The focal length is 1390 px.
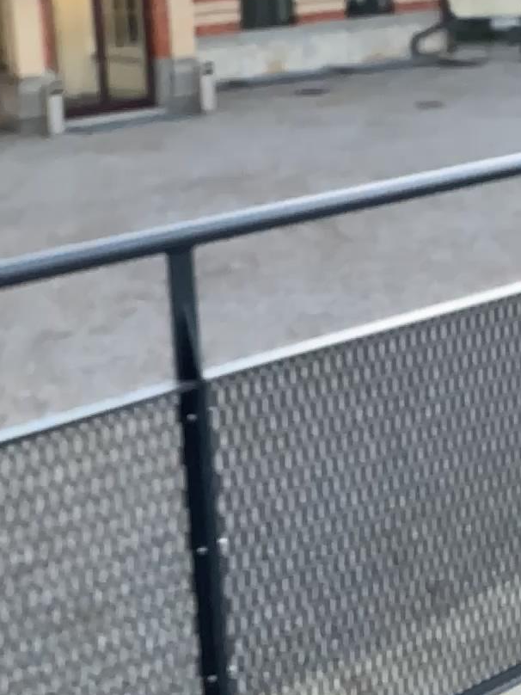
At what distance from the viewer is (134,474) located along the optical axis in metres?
1.90

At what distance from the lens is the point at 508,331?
7.49 feet

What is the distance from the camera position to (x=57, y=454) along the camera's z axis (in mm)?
1810

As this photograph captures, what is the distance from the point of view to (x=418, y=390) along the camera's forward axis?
7.17 feet

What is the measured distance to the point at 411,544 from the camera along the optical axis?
2.24 metres

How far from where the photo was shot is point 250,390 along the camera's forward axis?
78.0 inches
